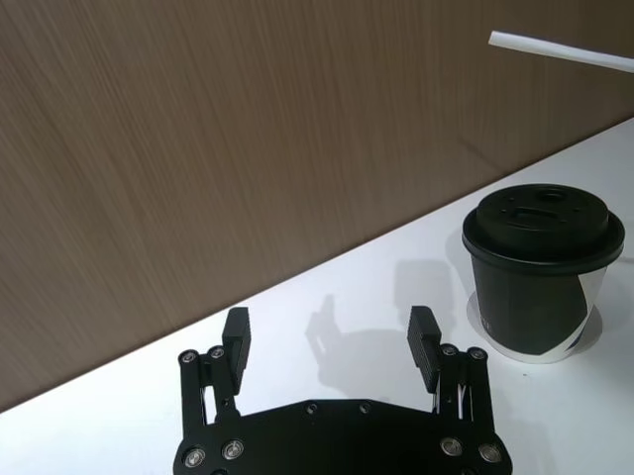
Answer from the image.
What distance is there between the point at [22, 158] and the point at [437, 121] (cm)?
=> 39.4
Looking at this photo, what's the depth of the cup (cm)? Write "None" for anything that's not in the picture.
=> 21.6
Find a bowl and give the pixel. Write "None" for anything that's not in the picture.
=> None
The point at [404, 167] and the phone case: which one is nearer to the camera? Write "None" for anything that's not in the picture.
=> None
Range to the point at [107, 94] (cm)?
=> 29.0
